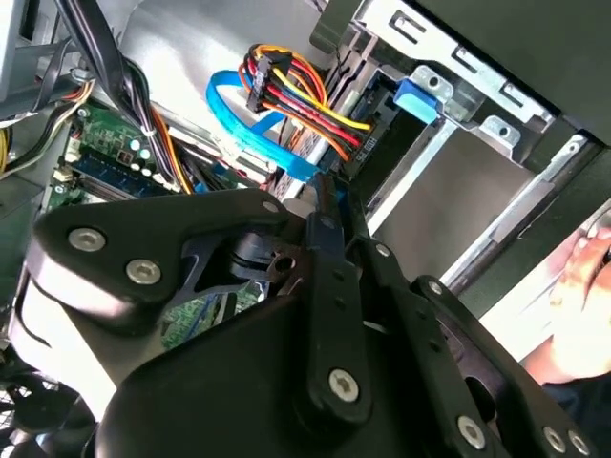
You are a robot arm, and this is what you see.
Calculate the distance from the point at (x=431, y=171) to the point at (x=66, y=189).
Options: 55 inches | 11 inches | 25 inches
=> 11 inches
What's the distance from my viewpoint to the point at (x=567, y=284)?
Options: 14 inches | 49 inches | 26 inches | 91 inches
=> 14 inches
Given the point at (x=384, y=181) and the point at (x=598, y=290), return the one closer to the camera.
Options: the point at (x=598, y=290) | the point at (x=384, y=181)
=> the point at (x=384, y=181)
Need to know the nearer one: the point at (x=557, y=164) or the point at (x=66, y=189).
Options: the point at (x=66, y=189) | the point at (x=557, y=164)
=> the point at (x=557, y=164)
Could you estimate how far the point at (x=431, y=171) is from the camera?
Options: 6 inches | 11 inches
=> 11 inches
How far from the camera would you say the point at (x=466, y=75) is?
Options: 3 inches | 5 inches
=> 5 inches
